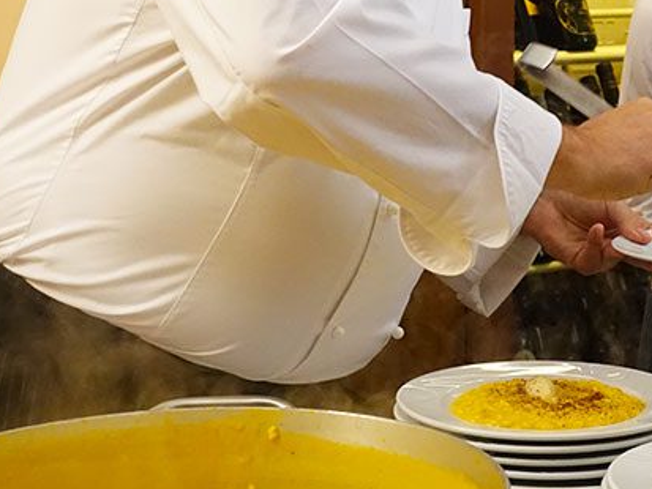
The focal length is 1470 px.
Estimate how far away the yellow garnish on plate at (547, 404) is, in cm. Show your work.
Endpoints: (450, 406), (645, 407)
Actual size ≈ 17.6 cm
Size in the image = sqrt((645 - 450)^2 + (407 - 406)^2) = 195 px
Distance from the camera = focal length * actual size / size in the image = 1470 * 17.6 / 195 = 132.7 cm
